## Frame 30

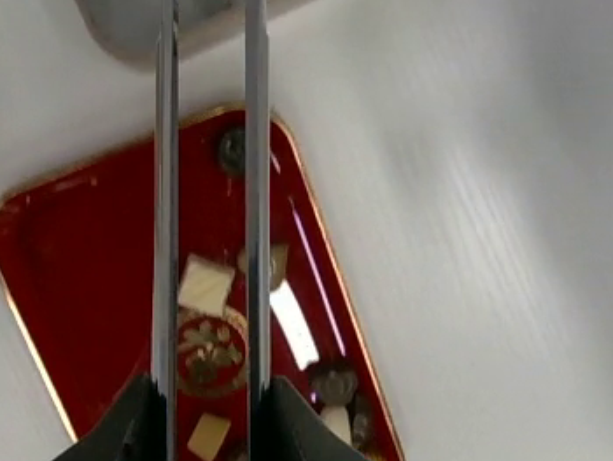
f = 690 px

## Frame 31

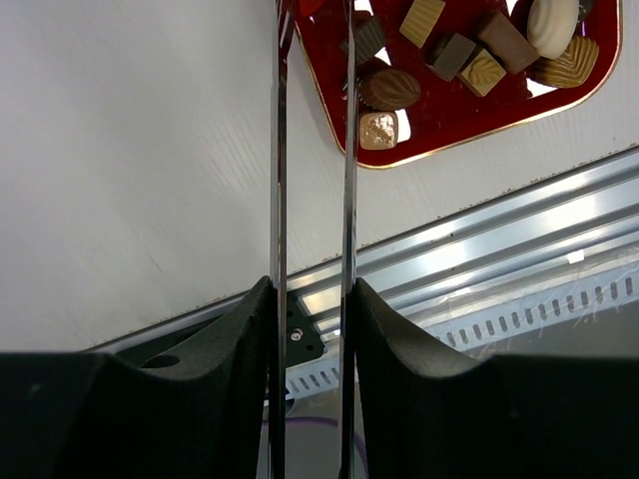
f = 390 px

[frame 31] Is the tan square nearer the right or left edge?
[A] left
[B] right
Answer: B
